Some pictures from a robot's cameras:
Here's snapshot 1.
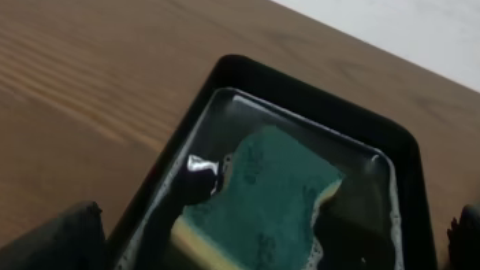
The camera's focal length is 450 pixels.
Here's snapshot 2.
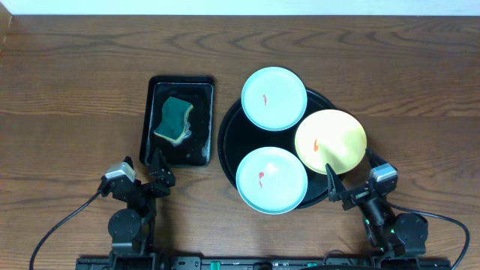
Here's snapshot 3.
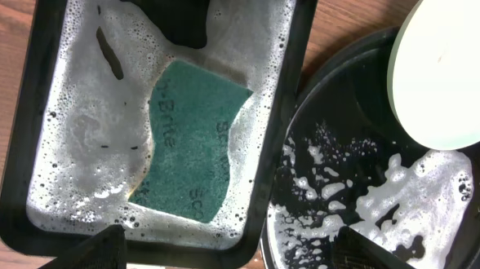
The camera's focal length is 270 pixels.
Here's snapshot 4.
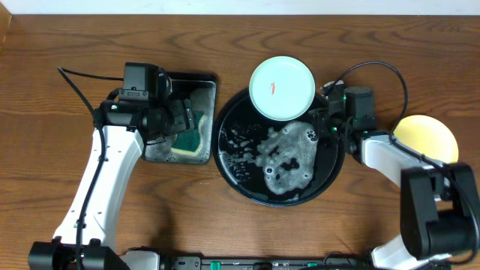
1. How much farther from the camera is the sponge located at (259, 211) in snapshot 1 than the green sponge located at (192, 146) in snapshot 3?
6.1 cm
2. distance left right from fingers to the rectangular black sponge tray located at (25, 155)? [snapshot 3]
14.9 cm to the left
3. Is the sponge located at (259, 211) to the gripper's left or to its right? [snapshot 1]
Left
